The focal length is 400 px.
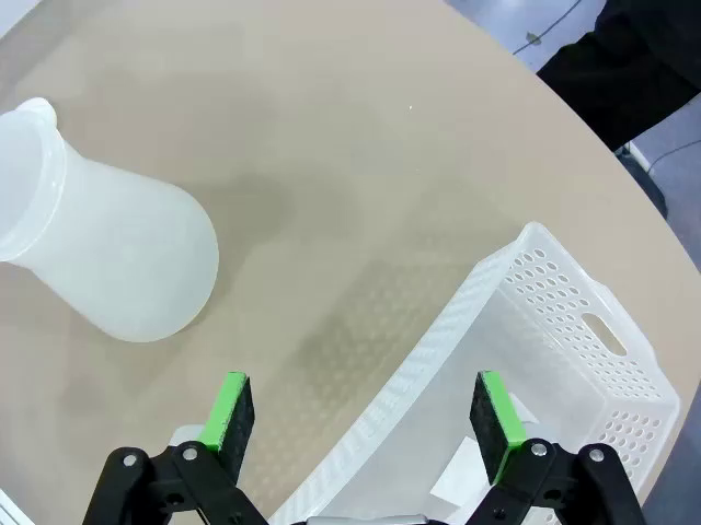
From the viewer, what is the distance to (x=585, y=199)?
314 mm

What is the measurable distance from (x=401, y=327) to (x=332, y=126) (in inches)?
6.01

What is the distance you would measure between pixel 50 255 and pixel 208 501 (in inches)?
3.54

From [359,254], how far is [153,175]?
0.156 metres

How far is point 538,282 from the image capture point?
0.257m

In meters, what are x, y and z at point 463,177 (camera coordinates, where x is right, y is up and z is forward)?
(0.085, 0.070, 0.292)

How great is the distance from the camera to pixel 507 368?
0.280 meters

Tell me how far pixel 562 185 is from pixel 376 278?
190 millimetres

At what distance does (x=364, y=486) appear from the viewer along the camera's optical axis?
25.0 cm

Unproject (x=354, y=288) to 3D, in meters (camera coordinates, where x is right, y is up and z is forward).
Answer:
(0.001, -0.013, 0.266)

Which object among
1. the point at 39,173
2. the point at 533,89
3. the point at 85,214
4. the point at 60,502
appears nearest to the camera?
the point at 39,173

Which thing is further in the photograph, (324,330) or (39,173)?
(324,330)

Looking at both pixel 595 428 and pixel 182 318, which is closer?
pixel 182 318

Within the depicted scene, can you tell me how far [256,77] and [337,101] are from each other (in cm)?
6.5

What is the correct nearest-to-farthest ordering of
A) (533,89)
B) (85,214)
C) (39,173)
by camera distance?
(39,173)
(85,214)
(533,89)

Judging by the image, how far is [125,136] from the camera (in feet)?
0.819

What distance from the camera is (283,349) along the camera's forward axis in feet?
0.831

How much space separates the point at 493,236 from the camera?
0.952 feet

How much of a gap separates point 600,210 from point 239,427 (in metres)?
0.350

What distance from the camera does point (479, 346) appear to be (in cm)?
27.7

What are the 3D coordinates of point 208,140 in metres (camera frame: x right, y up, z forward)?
(-0.103, 0.092, 0.260)

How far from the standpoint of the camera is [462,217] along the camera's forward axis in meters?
0.287

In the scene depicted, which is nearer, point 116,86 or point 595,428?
point 116,86
